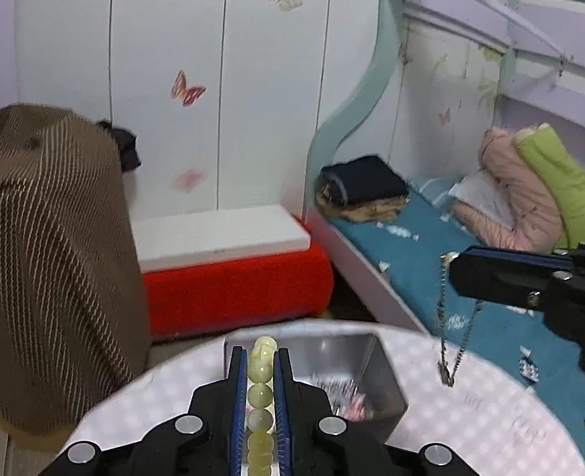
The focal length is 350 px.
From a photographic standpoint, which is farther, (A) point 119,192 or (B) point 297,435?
(A) point 119,192

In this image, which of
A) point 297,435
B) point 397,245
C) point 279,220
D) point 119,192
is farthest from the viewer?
point 279,220

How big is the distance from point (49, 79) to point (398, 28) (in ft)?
4.49

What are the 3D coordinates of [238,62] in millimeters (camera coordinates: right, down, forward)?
(-182, -642, 1134)

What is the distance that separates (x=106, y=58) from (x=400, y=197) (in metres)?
1.21

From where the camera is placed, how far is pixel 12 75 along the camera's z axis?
2.515 feet

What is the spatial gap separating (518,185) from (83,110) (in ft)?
5.29

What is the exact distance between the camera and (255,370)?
12.0 centimetres

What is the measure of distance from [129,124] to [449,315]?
3.936 ft

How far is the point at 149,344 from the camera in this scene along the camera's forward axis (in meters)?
0.97

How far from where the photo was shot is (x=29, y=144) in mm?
641

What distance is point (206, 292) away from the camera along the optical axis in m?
1.12

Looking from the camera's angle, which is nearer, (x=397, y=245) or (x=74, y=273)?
(x=74, y=273)

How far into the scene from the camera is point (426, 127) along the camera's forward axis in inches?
61.10

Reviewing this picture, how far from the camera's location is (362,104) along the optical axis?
1364 millimetres

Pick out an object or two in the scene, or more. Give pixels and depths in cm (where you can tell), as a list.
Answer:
- pearl-and-chain necklace [448,337]
- round pink-checked desk [513,444]: 26.2 cm
- grey metal box [377,382]: 29.5 cm

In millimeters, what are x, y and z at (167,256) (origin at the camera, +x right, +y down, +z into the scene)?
(-401, 55, 1061)

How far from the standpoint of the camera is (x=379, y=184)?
1.30 m
